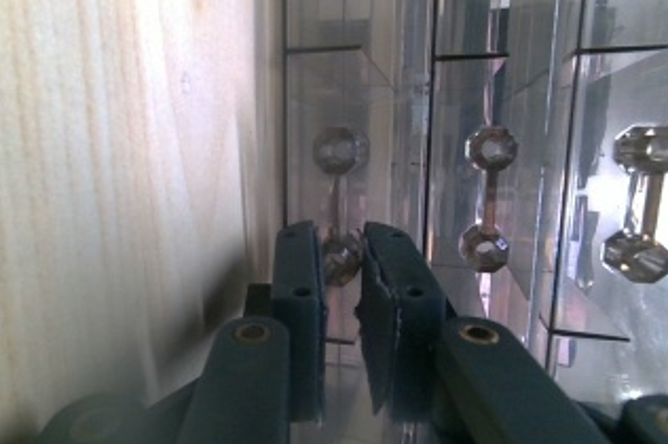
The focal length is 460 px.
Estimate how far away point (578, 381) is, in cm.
10.2
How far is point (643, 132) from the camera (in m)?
0.102
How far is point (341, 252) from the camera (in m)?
0.105
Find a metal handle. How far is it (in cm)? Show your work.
Pixel: (650, 146)
Endpoints: (635, 282), (653, 127)
Span in pixels = sqrt((653 - 635)^2 + (282 - 127)^2) = 156 px
True span: about 3.6 cm
Distance = focal length * true span / span in pixels = 460 * 3.6 / 156 = 10.6 cm
